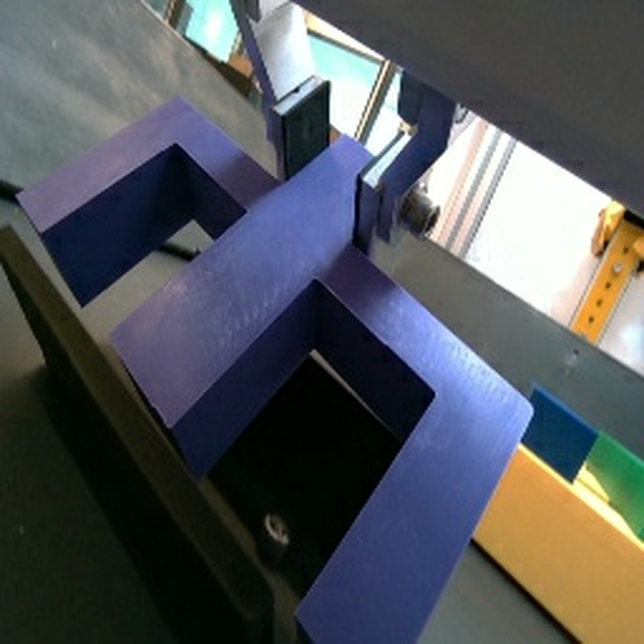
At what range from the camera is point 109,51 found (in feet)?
1.108

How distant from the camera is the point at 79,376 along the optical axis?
9.2 cm

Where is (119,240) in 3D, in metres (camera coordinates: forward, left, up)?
(0.203, 0.102, 0.032)

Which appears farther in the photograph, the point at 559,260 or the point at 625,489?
the point at 559,260

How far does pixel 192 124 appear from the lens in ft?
0.683

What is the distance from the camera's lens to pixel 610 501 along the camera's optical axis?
27.2 cm

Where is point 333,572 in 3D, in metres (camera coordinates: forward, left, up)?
(0.109, -0.005, -0.053)

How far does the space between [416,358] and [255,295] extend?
64 mm

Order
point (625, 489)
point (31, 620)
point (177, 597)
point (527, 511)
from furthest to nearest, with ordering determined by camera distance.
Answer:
point (625, 489) > point (527, 511) > point (177, 597) > point (31, 620)

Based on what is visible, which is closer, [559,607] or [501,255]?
[559,607]

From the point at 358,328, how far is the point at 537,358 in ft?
1.428

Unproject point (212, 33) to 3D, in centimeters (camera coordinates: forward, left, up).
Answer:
(286.1, 75.2, 158.5)

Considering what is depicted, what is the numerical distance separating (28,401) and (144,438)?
2.95 inches

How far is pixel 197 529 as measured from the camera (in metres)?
0.072

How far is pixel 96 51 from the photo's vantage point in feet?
1.067

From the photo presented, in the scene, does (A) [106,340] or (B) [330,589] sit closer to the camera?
(B) [330,589]

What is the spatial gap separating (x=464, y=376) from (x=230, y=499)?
89 millimetres

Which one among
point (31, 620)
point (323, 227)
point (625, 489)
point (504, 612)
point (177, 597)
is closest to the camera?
point (31, 620)

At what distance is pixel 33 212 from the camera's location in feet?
0.579

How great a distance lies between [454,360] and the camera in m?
0.144

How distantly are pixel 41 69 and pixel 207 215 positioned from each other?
17.8 cm

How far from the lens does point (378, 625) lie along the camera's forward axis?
0.103 meters

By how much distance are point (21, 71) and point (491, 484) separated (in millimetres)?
336
